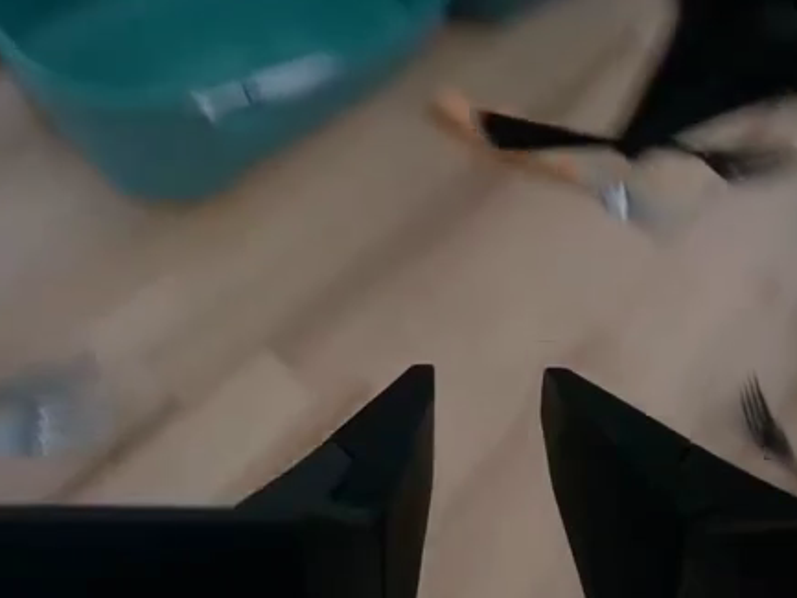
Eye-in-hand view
State the lateral offset of the dark fork at [768, 437] with respect to the gripper tips. No need to be exact. Reply in plain English.
I need to move sideways to line up with the dark fork at [768, 437], and the move is 0.21 meters to the right.
What is the projected distance from the fingertips to the dark fork at [768, 437] along the approach direction? No need to be exact. Reply in plain English.
The forward offset of the dark fork at [768, 437] from the gripper's fingertips along the approach axis is 0.25 meters.
Measure how far the dark fork at [768, 437] sits above or below the gripper's centerline in the wrist view. No need to be exact. Reply in plain English.
In the gripper's own frame, the dark fork at [768, 437]'s up/down displacement from the approach line is 0.17 meters down.
